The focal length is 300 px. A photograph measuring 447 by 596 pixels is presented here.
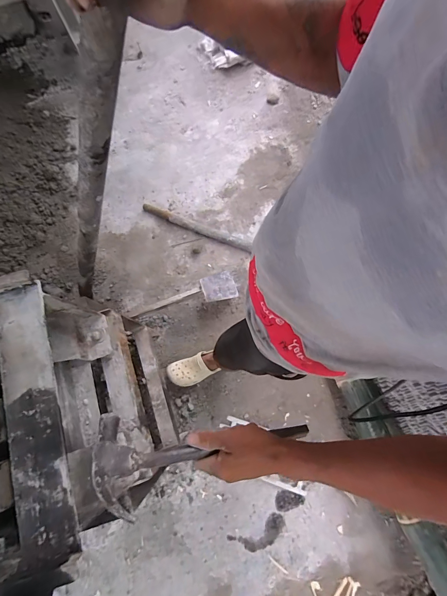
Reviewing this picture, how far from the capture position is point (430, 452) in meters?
0.315

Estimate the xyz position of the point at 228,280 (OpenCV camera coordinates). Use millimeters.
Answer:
(21, -75, 1321)

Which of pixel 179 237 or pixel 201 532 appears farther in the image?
pixel 179 237

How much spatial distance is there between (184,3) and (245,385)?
1.173 m

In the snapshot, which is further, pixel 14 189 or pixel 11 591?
pixel 14 189

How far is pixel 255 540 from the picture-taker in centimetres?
112.7

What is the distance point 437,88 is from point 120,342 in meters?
0.793

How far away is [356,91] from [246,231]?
1228mm

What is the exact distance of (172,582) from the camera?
3.606 feet

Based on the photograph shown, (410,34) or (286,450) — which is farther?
(286,450)

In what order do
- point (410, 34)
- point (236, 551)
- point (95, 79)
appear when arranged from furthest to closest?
point (236, 551) > point (95, 79) > point (410, 34)

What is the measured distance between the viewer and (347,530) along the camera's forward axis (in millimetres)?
1104

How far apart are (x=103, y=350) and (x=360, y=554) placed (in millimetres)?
1169

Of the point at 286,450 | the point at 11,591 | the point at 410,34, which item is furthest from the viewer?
the point at 11,591

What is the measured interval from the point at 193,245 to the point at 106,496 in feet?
3.923

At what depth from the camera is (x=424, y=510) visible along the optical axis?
29.0 cm

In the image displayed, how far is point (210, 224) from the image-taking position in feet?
4.786

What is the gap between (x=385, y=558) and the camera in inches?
42.62

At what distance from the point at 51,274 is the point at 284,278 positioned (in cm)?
138.6

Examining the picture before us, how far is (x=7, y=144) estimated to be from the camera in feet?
4.938

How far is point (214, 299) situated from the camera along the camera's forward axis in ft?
4.223

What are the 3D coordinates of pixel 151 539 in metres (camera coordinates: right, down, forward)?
(-0.273, 0.918, 1.149)

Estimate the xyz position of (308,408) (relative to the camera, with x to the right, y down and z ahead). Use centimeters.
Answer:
(34.7, 45.2, 122.9)
